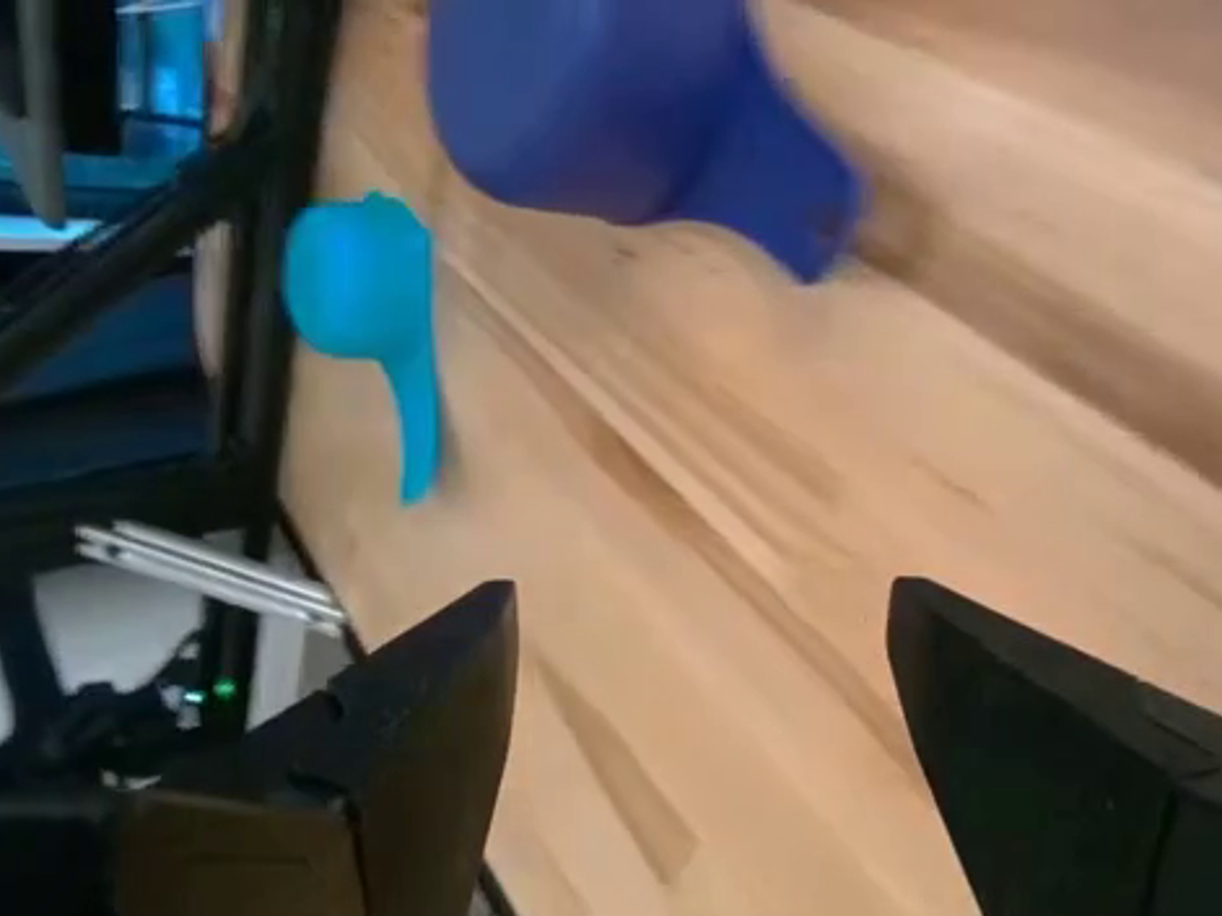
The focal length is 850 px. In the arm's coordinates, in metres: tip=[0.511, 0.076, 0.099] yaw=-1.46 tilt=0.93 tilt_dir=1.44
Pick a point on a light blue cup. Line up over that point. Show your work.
Light blue cup: pixel (361, 242)
Where the gripper would land: (1079, 514)
Gap right in the image ~ -0.267 m
Gap up in the image ~ 0.070 m
Image right, in the arm's axes = (cos(yaw), sin(yaw)) = (cos(-1.46), sin(-1.46)) = (0.111, -0.994)
Image up, in the arm's axes = (-sin(yaw), cos(yaw)) = (0.994, 0.111)
Move = gap right * image right + gap up * image up = -0.267 * (0.111, -0.994) + 0.070 * (0.994, 0.111) = (0.040, 0.273) m
New position = tip + move = (0.511, 0.076) + (0.040, 0.273) = (0.551, 0.349) m
Length of the move = sqrt(0.040**2 + 0.273**2) = 0.276 m
Lined up before the move (within 0.02 m)? 0.276 >= 0.02, so no
